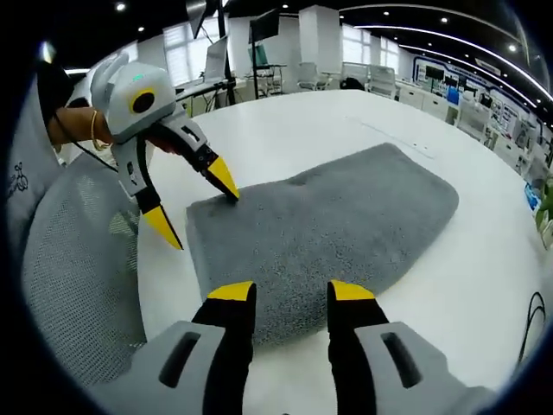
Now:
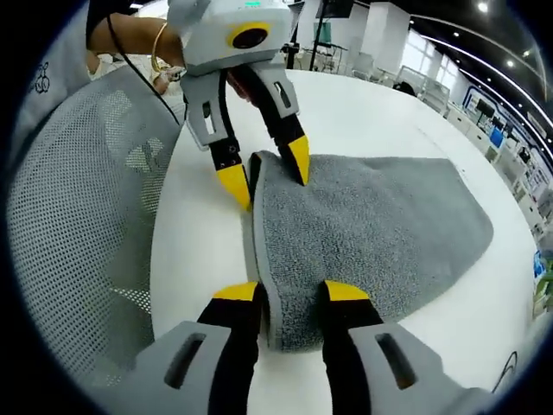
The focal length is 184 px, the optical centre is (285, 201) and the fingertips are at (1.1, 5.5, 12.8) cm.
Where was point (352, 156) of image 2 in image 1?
[278, 180]
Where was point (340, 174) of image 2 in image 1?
[266, 200]
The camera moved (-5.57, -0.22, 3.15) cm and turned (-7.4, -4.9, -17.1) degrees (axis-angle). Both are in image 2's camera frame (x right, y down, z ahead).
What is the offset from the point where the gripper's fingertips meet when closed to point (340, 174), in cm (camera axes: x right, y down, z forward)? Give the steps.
Same point in image 1: (266, 200)
Lens distortion: small
Corrected for the turn = (266, 200) rotated by (7.4, 4.9, 17.1) degrees = (286, 173)
Shift in x = 286 - 340 = -54 px
Pixels from centre = 286 - 285 = 1 px
Depth = (focal length × move right - pixels from centre × move ahead) / shift = (184 × (-5.57) - 1 × 3.15) / (-54) = (-1024.88 - 3.15) / (-54) = -1028.03 / (-54) = 19.0 cm
Right of the camera ≈ 5.9 cm
Down from the camera ≈ -2.9 cm
From the fingertips = (right, down, depth) - fingertips = (5.9, -2.9, 19.0) - (1.1, 5.5, 12.8) = (4.8, -8.4, 6.2) cm
Between the fingers? no
